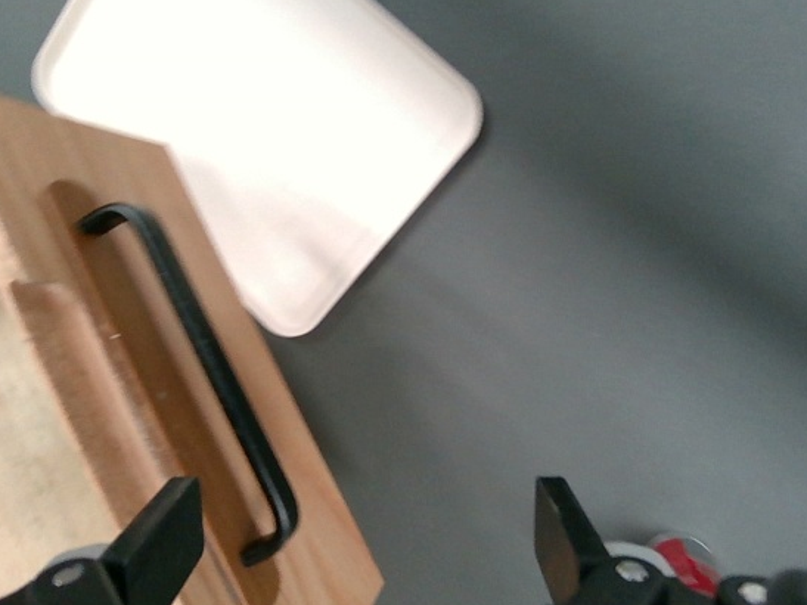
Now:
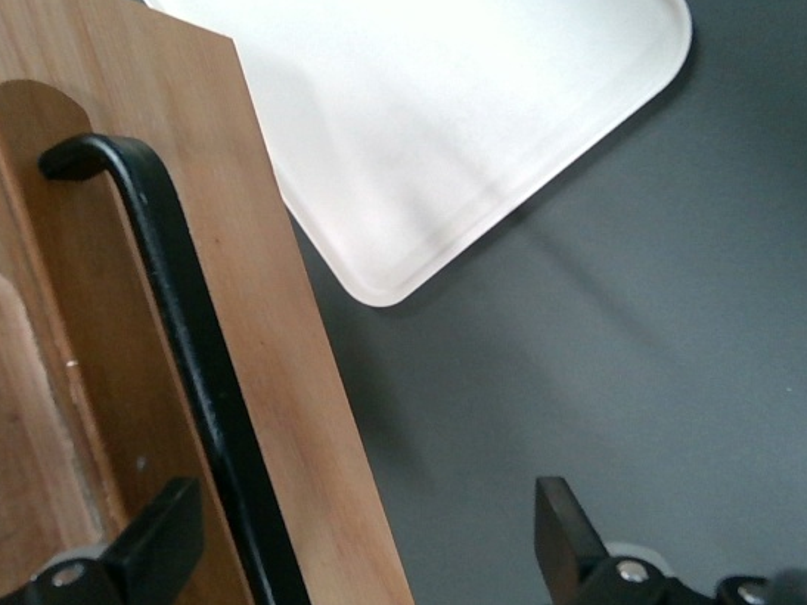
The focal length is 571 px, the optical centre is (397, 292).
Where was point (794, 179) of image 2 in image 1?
[565, 193]
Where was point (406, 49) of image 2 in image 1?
[287, 139]
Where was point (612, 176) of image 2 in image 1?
[450, 209]
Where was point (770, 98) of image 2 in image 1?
[539, 142]
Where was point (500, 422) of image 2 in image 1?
[406, 411]
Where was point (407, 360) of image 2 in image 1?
[326, 377]
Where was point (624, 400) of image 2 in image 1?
[492, 372]
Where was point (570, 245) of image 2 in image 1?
[431, 264]
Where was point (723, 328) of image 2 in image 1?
[545, 303]
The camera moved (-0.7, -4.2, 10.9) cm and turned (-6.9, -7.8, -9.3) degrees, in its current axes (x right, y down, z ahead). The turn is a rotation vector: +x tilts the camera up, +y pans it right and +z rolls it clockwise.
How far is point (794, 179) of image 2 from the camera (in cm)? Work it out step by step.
Match in image 1: (565, 193)
Lens distortion: small
Without the rotation = (565, 193) rotated by (6.9, 7.8, 9.3) degrees = (680, 151)
Parallax in x = 680 − 794 = -114 px
Pixels from centre = 680 − 397 = 283 px
Depth = (focal length × move right − pixels from centre × move ahead) / parallax = (571 × (-0.7) − 283 × 10.9) / (-114) = (-399.7 − 3084.7) / (-114) = -3484.4 / (-114) = 30.6 cm
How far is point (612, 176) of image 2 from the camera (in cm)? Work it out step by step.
Match in image 1: (450, 209)
Lens distortion: small
Without the rotation = (450, 209) rotated by (6.9, 7.8, 9.3) degrees = (551, 151)
Parallax in x = 551 − 612 = -61 px
Pixels from centre = 551 − 397 = 154 px
Depth = (focal length × move right − pixels from centre × move ahead) / parallax = (571 × (-0.7) − 154 × 10.9) / (-61) = (-399.7 − 1678.6) / (-61) = -2078.3 / (-61) = 34.1 cm
